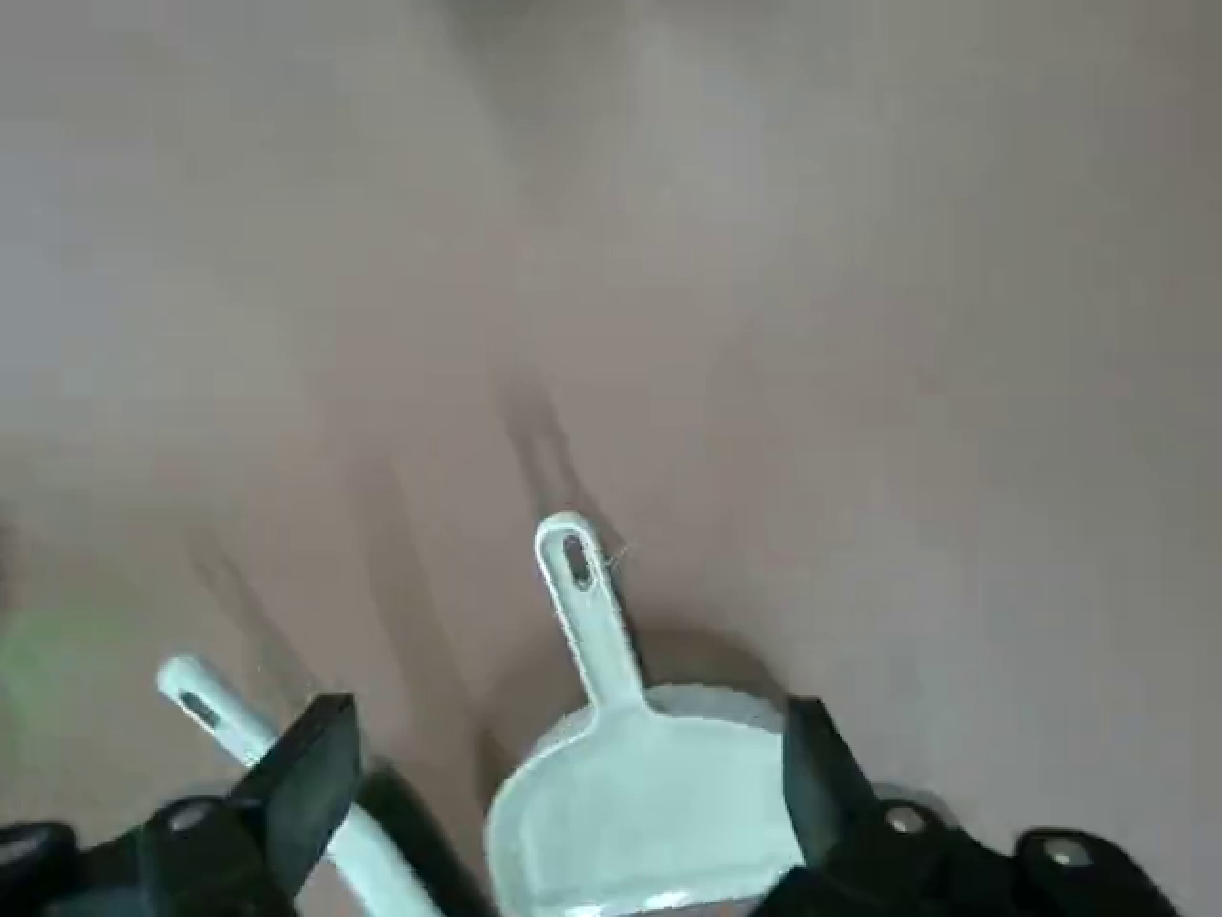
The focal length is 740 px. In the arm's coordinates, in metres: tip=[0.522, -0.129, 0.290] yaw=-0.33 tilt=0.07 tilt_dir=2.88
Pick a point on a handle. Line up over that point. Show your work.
Handle: at (566, 543)
Where the gripper would land: (642, 489)
Gap right in the image ≈ -0.043 m
Gap up in the image ≈ -0.029 m
Image right, in the arm's axes = (cos(yaw), sin(yaw)) = (cos(-0.33), sin(-0.33)) = (0.946, -0.324)
Image up, in the arm's axes = (-sin(yaw), cos(yaw)) = (0.324, 0.946)
Move = gap right × image right + gap up × image up = -0.043 × (0.946, -0.324) + (-0.029) × (0.324, 0.946) = (-0.050, -0.014) m
Goal = tip + move = (0.522, -0.129) + (-0.050, -0.014) = (0.472, -0.143) m
Length of the move = √((-0.050)² + (-0.014)²) = 0.052 m
Lined up to begin with (within 0.02 m)? 0.052 ≥ 0.02, so no
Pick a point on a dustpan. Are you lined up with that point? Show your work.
Dustpan: at (646, 807)
Where the gripper would land: (642, 489)
Gap right in the image ≈ 0.003 m
Gap up in the image ≈ -0.198 m
Image right, in the arm's axes = (cos(yaw), sin(yaw)) = (cos(-0.33), sin(-0.33)) = (0.946, -0.324)
Image up, in the arm's axes = (-sin(yaw), cos(yaw)) = (0.324, 0.946)
Move = gap right × image right + gap up × image up = 0.003 × (0.946, -0.324) + (-0.198) × (0.324, 0.946) = (-0.061, -0.188) m
Goal = tip + move = (0.522, -0.129) + (-0.061, -0.188) = (0.461, -0.317) m
Length of the move = √((-0.061)² + (-0.188)²) = 0.198 m
Lined up (within 0.02 m)? 0.198 ≥ 0.02, so no
